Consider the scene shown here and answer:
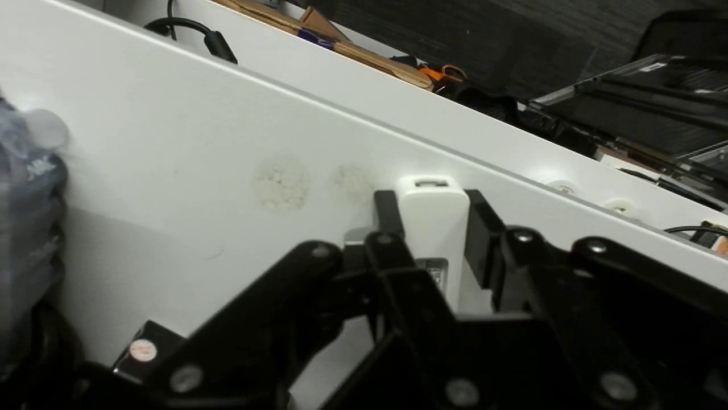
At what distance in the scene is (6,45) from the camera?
16.1 cm

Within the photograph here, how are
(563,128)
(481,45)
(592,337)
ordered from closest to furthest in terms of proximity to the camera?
(592,337) < (563,128) < (481,45)

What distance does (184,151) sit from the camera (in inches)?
6.79

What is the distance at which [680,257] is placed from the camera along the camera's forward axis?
0.604ft

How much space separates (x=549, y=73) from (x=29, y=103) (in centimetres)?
162.0

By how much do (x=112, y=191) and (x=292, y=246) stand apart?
81 mm

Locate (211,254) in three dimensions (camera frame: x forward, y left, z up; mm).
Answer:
(190, 71, -22)

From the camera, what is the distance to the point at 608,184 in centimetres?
53.2

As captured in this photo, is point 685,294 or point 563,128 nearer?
point 685,294

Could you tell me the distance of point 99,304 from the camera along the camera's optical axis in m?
0.205

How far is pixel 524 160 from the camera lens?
526 mm

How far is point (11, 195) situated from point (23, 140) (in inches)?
0.93

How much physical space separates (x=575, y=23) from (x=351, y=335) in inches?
63.08

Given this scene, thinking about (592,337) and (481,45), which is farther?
(481,45)

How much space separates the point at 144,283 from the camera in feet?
0.651

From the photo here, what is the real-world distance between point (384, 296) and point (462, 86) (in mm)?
639

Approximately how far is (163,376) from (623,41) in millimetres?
1790

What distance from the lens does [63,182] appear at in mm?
180

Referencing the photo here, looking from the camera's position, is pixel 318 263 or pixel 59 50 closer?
pixel 318 263

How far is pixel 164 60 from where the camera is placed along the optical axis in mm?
160

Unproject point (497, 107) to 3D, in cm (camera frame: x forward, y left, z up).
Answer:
(69.7, -21.7, 16.6)

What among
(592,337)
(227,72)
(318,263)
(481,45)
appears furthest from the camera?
(481,45)

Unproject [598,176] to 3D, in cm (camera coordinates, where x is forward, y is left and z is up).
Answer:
(53.1, -29.3, 3.8)
